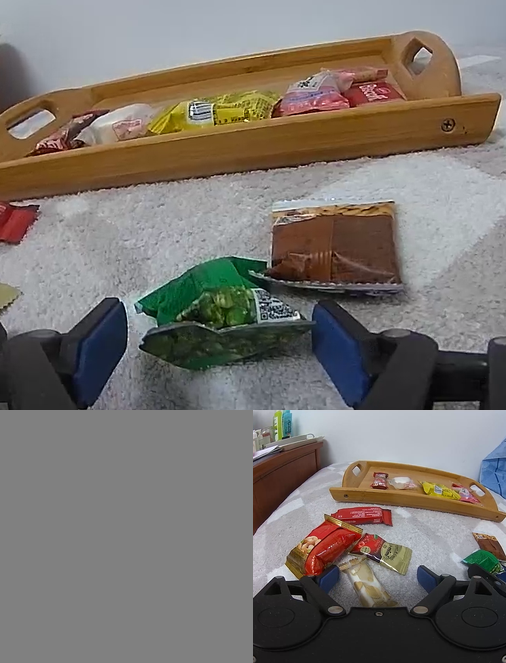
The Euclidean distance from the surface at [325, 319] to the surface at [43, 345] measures 0.067 m.
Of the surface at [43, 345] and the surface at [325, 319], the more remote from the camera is the surface at [325, 319].
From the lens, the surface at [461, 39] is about 0.682 m away.
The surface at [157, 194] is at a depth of 0.285 m.
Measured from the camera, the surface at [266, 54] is 0.501 m away.
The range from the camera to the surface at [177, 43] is 0.728 m.
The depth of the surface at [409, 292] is 0.176 m.
